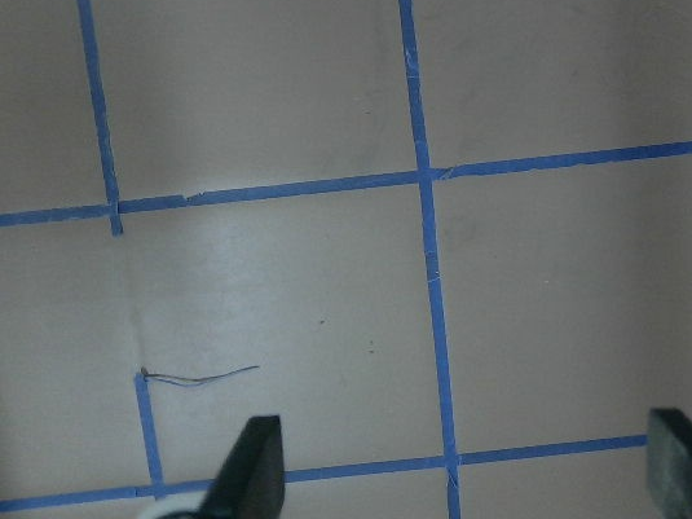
does the blue tape located at [84, 20] fall within 0.19 m of gripper tips
True or false? -> False.
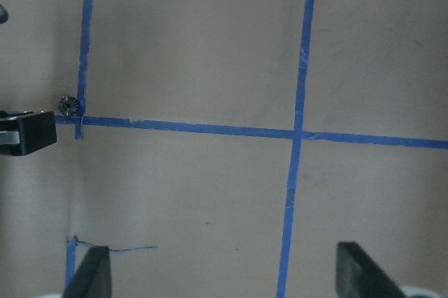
does the blue tape located at [87, 50] fall within 0.2 m of gripper tips
True or false? -> False.
